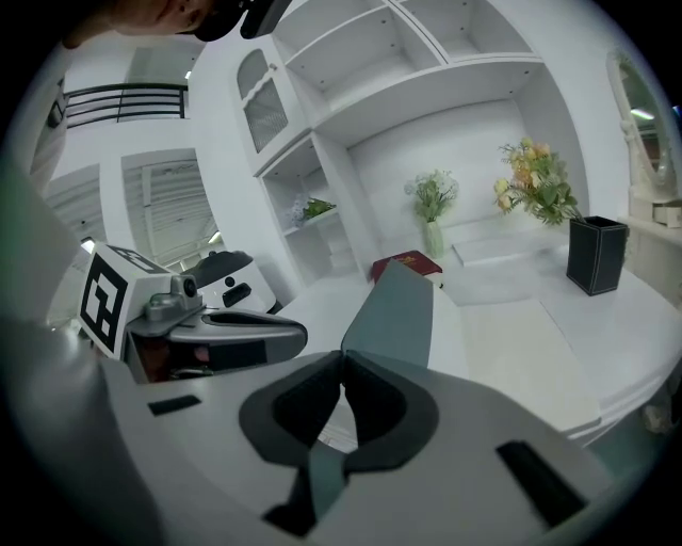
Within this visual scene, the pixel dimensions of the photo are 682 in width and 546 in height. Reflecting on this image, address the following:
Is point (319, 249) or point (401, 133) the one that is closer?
point (401, 133)

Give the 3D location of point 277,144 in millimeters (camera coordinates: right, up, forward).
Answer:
(-210, 424, 402)

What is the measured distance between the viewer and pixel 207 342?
85mm

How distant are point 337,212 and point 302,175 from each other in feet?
1.113

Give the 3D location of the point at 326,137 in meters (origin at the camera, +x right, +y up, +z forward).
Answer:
(-0.057, 0.453, 0.417)

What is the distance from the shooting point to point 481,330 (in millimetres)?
192

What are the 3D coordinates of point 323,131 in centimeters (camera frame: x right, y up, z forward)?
(-6.3, 44.1, 38.3)

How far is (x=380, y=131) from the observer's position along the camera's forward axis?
18.00 inches

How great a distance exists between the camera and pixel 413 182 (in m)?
0.408

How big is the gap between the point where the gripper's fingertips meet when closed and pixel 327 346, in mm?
219

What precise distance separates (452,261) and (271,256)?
3.302 ft

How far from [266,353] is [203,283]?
746 millimetres

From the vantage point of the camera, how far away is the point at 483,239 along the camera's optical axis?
456 mm

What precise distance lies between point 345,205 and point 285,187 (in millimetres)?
318

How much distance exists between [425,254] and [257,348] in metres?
0.588

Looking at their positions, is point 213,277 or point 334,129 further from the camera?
point 213,277

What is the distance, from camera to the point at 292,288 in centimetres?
104.4

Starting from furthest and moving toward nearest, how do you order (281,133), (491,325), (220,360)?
(281,133), (491,325), (220,360)

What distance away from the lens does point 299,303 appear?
559 millimetres

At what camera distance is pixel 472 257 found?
382 millimetres

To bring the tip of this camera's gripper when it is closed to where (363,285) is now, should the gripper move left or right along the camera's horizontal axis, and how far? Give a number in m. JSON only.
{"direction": "right", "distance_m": 0.069}

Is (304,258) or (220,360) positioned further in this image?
(304,258)

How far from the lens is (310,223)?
1.654 feet

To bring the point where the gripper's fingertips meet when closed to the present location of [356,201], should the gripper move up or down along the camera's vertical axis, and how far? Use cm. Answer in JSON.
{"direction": "up", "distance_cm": 32.1}

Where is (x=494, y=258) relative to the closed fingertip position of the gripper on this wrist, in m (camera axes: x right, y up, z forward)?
(0.401, 0.107, 0.226)

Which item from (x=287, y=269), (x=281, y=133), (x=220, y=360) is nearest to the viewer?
(x=220, y=360)

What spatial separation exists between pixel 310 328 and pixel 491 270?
0.469 m
